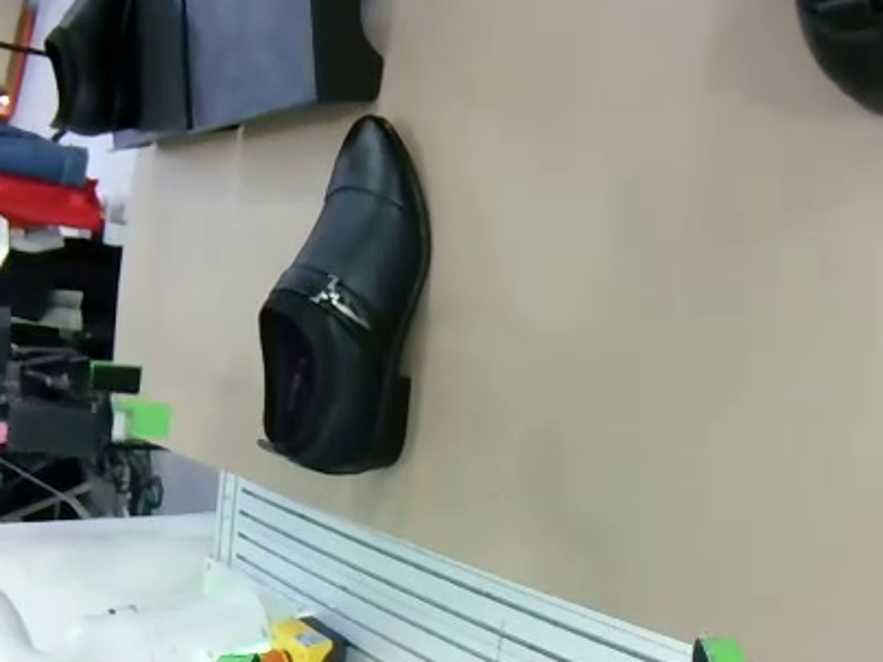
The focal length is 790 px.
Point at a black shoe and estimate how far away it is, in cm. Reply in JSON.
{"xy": [337, 317], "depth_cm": 53.3}
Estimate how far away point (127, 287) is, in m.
0.959
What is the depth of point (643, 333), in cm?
45.2
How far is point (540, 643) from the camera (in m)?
0.678
